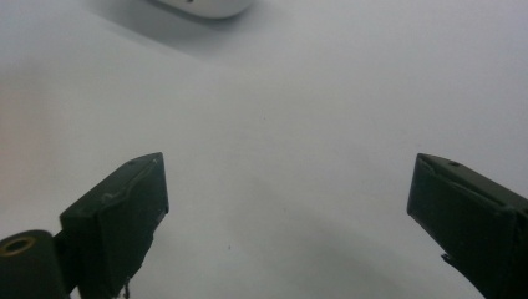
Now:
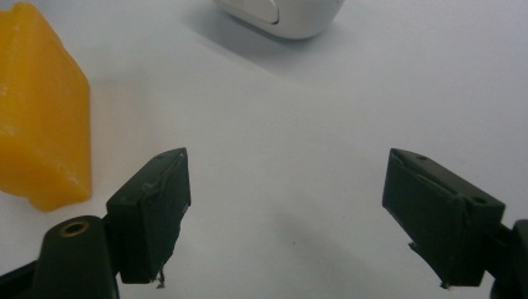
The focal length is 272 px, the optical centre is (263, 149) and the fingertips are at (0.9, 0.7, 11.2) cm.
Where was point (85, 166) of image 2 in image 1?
out of view
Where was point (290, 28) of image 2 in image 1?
[209, 5]
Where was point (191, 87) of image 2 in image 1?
[97, 79]
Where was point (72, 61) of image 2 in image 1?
out of view
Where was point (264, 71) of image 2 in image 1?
[185, 56]
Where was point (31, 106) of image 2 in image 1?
out of view
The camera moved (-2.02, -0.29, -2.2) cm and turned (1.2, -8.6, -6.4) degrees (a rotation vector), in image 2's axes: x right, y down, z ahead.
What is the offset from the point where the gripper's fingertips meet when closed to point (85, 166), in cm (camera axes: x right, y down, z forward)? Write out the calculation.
Same point in image 1: out of view, so can't triangulate
Depth by eye ~ 16.6 cm
Right of the camera ~ -11.0 cm
Down from the camera ~ 1.1 cm
From the fingertips = (right, down, depth) - fingertips = (-11.0, 1.1, 16.6) - (0.9, 0.7, 11.2) = (-11.9, 0.4, 5.4) cm
Between the fingers? no
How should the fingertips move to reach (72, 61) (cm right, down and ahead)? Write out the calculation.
Same point in image 1: out of view, so can't triangulate
Depth by eye ~ 19.2 cm
Right of the camera = (x - centre x) * depth / focal length = (72 - 263) * 19.2 / 272 = -13.5 cm
Down from the camera = (y - centre y) * depth / focal length = (61 - 149) * 19.2 / 272 = -6.2 cm
From the fingertips = (right, down, depth) - fingertips = (-13.5, -6.2, 19.2) - (0.9, 0.7, 11.2) = (-14.4, -6.9, 8.0) cm
Between the fingers? no
